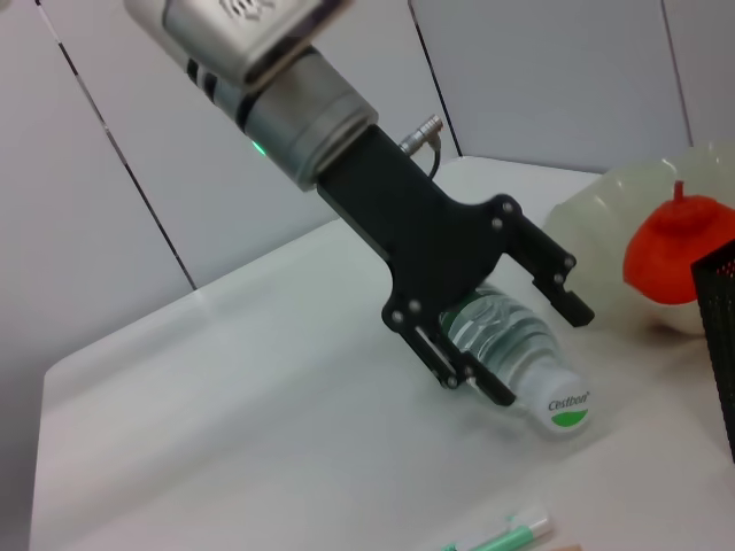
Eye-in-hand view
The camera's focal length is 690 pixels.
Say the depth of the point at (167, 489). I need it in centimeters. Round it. 49cm
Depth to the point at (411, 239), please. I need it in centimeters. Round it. 35cm
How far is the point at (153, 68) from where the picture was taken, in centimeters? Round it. 80cm
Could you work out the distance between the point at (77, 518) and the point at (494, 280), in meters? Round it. 0.37m
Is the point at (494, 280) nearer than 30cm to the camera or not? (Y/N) N
